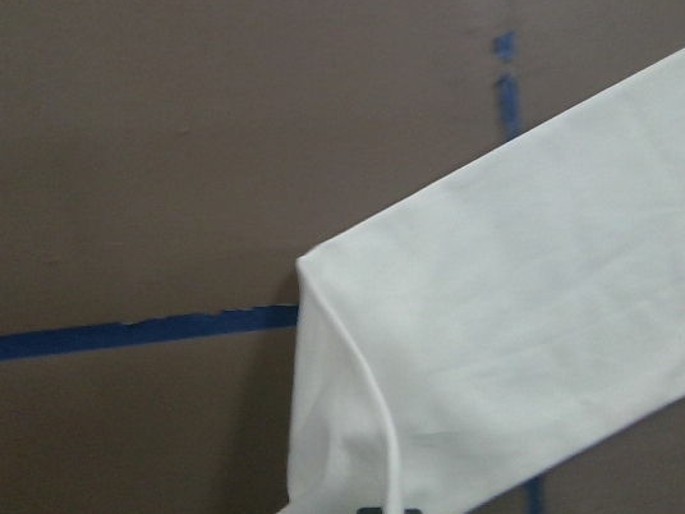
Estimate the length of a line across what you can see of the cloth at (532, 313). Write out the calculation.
Actual size ≈ 14.0 cm
Opposite edges: (457, 171), (600, 440)
Apparent size = √((600 - 457)² + (440 - 171)²) = 305 px
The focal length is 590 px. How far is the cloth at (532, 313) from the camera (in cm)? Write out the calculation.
Depth = focal length × actual size / apparent size = 590 × 14.0 / 305 = 27.1 cm
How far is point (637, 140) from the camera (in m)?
0.297
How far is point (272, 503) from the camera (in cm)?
24.9
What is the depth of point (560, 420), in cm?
26.9
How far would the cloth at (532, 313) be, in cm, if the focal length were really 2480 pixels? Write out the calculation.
Depth = focal length × actual size / apparent size = 2480 × 14.0 / 305 = 113.8 cm
